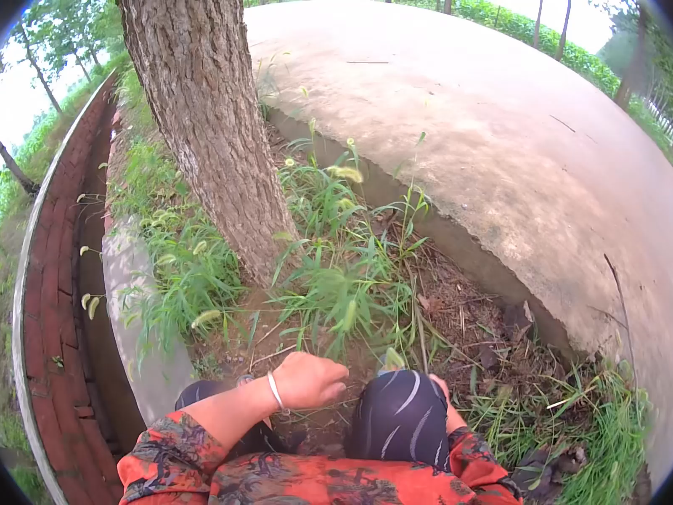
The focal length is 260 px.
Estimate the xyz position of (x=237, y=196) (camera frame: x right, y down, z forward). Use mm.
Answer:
(-164, -93, 402)

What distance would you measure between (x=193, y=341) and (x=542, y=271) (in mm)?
1134

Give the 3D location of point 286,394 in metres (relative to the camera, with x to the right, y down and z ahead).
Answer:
(-0.066, 0.187, 0.300)

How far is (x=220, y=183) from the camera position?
36.4 cm

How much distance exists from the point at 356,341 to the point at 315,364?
39.6cm

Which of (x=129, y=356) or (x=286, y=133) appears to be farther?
(x=286, y=133)

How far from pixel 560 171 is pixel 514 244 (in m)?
0.67

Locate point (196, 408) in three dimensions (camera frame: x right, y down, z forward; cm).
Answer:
(-18.8, 20.8, 26.4)

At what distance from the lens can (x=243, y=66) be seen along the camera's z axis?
260 millimetres

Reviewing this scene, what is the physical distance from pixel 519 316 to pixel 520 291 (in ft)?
0.24

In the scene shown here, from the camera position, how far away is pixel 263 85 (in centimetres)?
104.8

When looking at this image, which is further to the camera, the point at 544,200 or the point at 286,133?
the point at 286,133

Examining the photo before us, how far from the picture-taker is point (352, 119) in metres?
0.95

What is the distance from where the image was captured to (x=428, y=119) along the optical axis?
963mm

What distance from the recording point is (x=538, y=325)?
53.6cm

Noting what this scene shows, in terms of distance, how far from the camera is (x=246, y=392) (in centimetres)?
29.2

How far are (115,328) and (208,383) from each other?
0.86m

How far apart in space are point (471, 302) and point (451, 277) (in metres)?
0.10

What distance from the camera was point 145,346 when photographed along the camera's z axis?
1.845 ft

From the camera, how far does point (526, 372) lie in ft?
1.63
